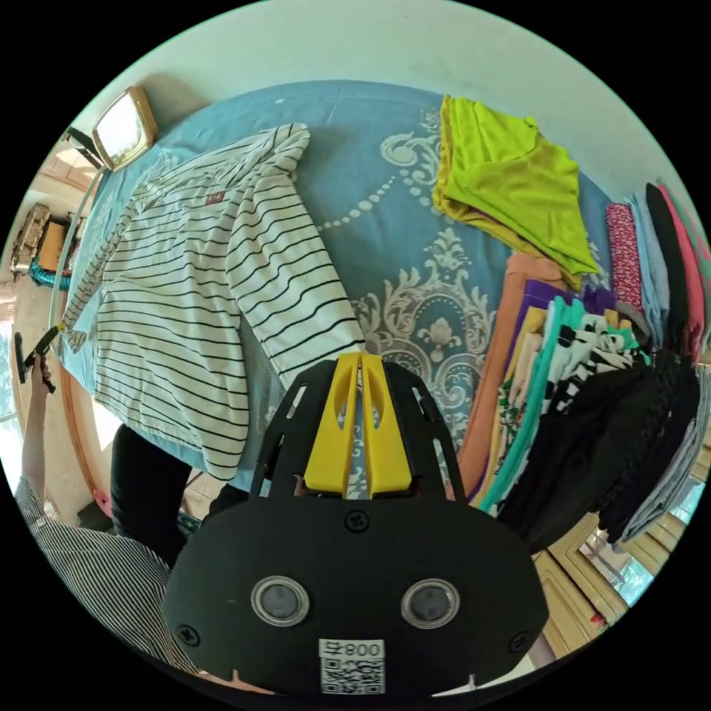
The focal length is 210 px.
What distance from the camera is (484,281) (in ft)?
1.151

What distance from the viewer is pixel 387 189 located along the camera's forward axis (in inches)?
13.47

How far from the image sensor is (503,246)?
34.0 centimetres

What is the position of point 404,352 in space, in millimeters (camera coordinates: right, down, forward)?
(89, -15, 369)

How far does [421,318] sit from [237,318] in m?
0.359

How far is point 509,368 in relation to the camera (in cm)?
28.4

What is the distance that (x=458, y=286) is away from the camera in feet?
1.162

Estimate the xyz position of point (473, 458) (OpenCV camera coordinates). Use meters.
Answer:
(0.226, 0.188, 0.332)

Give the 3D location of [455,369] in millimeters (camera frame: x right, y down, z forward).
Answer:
(191, 17, 368)

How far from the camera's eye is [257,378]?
0.381 metres

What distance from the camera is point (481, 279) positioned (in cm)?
35.1

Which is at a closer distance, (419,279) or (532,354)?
(532,354)

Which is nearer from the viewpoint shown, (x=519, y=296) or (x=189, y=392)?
(x=519, y=296)

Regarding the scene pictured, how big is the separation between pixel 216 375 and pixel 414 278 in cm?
43.9

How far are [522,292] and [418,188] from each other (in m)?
0.298

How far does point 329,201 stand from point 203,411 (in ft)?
1.662

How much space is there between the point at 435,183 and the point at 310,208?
0.909ft

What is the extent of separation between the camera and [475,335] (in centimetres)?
36.1

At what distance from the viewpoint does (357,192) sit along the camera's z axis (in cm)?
34.5

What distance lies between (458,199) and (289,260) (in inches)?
13.20
